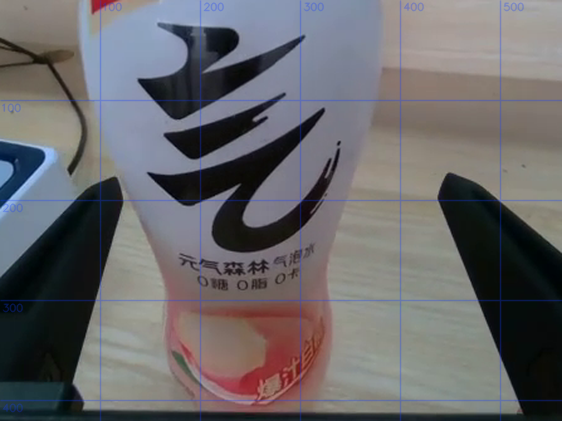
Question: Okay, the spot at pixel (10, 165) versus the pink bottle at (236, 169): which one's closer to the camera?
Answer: The pink bottle at (236, 169), by the look of it.

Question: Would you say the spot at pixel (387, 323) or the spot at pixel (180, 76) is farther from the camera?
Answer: The spot at pixel (387, 323) is the farther one.

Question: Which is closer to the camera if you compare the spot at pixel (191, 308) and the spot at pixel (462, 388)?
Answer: It looks like the spot at pixel (191, 308) is nearer.

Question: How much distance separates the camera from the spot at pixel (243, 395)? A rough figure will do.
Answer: Around 13cm.

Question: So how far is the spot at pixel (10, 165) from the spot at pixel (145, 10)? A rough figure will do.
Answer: It comes to 18cm.

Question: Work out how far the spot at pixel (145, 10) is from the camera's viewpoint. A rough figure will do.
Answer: It's about 6cm away.

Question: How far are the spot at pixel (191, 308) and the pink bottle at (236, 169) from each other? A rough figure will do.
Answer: ~6cm

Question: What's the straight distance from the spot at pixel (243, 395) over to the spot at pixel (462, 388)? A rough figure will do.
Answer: Just about 11cm.

